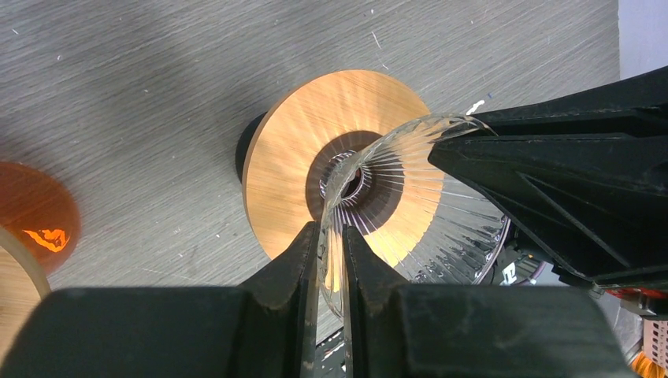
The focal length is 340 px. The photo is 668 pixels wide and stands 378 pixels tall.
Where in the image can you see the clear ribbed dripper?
(441, 228)

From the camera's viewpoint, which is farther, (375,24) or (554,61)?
(554,61)

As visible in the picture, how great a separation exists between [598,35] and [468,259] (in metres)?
0.47

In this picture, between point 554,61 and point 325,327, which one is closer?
point 325,327

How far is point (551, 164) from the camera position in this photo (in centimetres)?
10.9

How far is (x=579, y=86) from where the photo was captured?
1.533 ft

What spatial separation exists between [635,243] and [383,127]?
11.3 centimetres

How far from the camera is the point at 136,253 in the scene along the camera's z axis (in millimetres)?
279

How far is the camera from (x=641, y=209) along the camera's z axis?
4.14 inches

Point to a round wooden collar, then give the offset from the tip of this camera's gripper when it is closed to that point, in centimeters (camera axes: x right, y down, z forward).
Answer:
(315, 134), offset (-0.7, -4.6, 1.8)

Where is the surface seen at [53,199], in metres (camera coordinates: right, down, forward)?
(-0.203, 0.006, 0.244)

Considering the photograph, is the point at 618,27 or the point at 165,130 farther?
the point at 618,27

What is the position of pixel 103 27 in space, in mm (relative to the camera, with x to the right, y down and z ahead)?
(-161, -115, 235)

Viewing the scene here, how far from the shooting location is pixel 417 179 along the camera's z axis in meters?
0.19

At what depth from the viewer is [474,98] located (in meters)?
0.39

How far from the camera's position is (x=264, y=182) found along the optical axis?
165 mm

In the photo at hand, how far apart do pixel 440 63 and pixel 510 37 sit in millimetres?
107

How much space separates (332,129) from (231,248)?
189mm

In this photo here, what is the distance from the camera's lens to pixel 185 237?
11.51 inches
